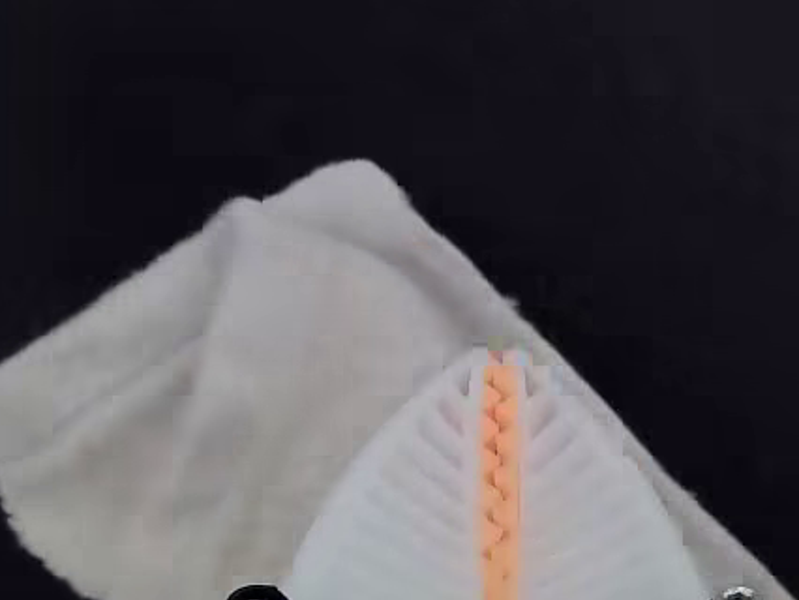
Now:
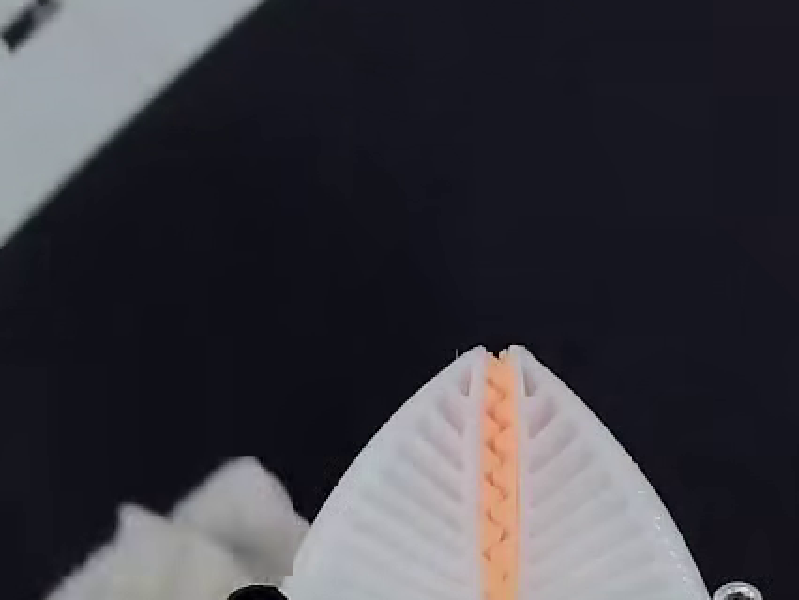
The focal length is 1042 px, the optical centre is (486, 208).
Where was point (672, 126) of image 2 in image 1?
out of view
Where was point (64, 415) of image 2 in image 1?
[41, 120]
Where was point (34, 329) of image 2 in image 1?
[13, 22]
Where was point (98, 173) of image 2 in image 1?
out of view
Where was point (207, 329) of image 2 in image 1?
[233, 15]
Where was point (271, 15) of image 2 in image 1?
out of view
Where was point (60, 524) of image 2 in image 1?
[24, 255]
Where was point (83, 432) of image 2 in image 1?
[63, 139]
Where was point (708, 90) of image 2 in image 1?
out of view
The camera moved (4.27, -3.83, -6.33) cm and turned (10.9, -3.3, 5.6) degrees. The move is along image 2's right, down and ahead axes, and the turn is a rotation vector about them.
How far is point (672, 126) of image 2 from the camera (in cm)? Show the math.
Match in image 1: out of view, so can't triangulate
Estimated depth ≈ 37.1 cm
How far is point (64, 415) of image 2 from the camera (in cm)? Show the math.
Match in image 1: (41, 120)
Lens distortion: too large to triangulate
Estimated depth ≈ 36.7 cm
